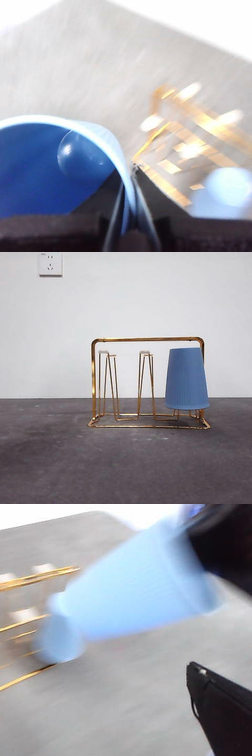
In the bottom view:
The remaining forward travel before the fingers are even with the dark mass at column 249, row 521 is 14 cm.
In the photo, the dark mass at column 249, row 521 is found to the right of the gripper.
